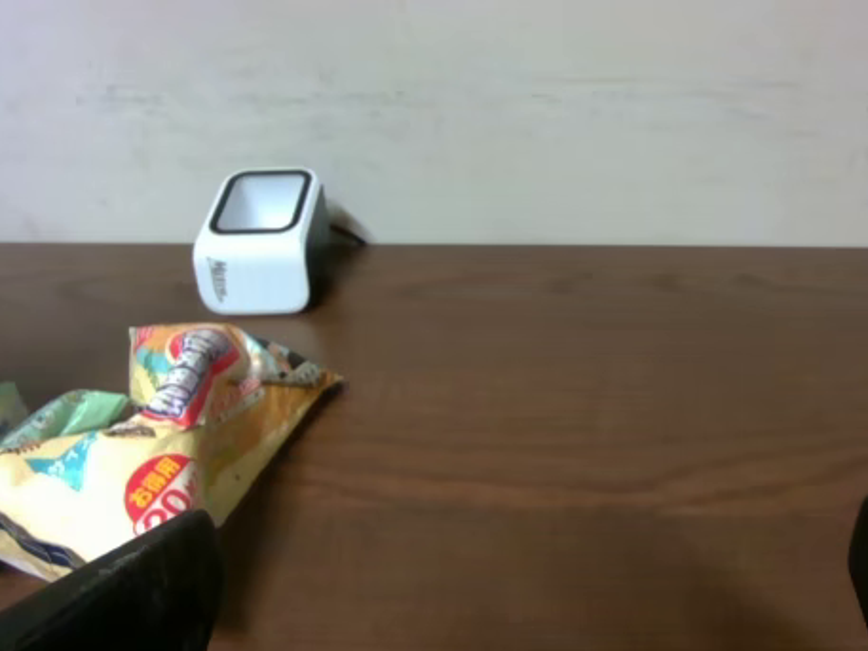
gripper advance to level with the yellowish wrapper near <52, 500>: 10.8 centimeters
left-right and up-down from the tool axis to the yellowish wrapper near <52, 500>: Left 17.6 centimeters and down 7.7 centimeters
